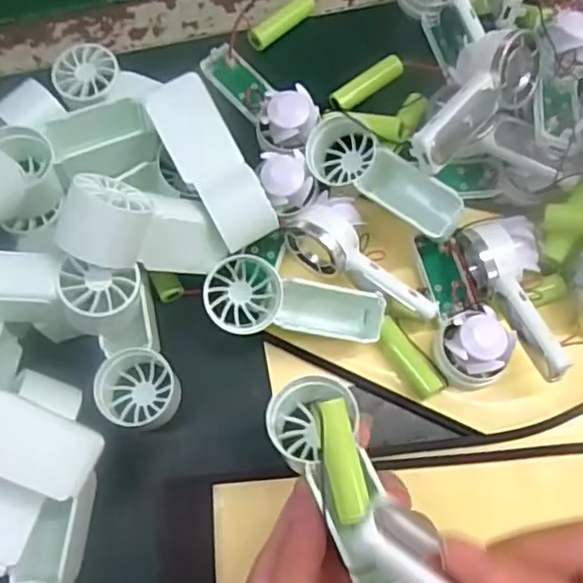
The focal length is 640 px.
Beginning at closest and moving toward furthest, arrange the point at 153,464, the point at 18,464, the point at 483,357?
the point at 18,464 → the point at 483,357 → the point at 153,464

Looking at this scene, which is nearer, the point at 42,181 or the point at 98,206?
the point at 98,206

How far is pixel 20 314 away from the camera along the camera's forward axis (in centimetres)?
33.5

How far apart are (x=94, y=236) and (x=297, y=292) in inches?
4.89

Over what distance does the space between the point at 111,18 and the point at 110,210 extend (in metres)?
0.212

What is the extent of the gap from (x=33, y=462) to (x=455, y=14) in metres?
0.336

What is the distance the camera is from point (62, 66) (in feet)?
1.252

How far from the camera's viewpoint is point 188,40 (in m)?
0.430

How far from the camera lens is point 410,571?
20.3 cm

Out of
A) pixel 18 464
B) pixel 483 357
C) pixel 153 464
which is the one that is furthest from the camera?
pixel 153 464

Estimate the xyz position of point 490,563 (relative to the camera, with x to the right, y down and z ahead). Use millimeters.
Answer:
(63, 85, 200)

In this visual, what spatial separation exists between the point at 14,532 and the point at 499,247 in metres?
0.279

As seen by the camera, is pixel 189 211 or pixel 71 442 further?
pixel 189 211

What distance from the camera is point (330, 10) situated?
43.4 centimetres

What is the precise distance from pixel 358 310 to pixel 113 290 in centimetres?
13.6

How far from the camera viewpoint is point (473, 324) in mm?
331

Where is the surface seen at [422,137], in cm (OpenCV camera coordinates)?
(6.5, -7.7, 31.8)

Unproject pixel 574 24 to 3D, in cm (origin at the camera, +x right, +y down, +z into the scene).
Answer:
(15.7, -14.8, 35.2)

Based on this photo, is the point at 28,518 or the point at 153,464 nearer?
the point at 28,518

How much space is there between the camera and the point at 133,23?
1.409 feet

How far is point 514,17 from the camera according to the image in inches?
14.79

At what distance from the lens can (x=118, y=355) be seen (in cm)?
33.7

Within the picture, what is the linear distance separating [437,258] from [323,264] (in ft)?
0.216
